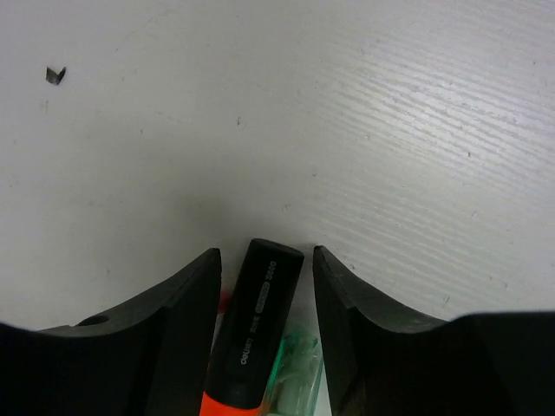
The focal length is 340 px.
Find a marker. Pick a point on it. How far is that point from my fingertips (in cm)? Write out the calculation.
Where the fingertips would meet: at (267, 254), depth ≈ 14.9 cm
Marker: at (249, 337), depth ≈ 14.7 cm
Ahead = object depth - fingertip depth = 14.7 - 14.9 = -0.2 cm
Right of the fingertips ≈ -0.8 cm
Down from the fingertips ≈ 3.6 cm
Distance = √(ahead² + right² + down²) = √((-0.2)² + (-0.8)² + 3.6²) = 3.7 cm
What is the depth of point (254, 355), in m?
0.15
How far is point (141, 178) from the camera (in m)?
0.15
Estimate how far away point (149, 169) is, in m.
0.15
